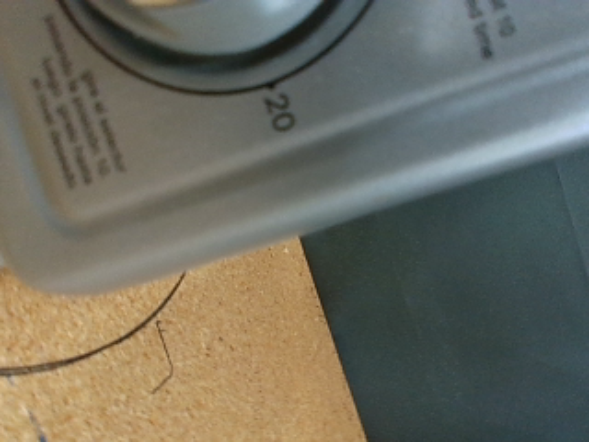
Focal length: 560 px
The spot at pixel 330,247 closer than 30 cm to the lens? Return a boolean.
false
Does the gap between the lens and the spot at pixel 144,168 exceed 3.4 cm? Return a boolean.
true
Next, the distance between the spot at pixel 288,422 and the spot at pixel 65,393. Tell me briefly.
roughly 17.5 cm
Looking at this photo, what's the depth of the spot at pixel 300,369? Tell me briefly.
Roughly 37.0 cm.
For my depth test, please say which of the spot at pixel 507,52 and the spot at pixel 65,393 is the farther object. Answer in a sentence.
I'd go with the spot at pixel 65,393.
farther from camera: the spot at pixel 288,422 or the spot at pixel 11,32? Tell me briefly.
Probably the spot at pixel 288,422.
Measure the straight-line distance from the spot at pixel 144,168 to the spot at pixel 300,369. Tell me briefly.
Close to 32.0 cm.
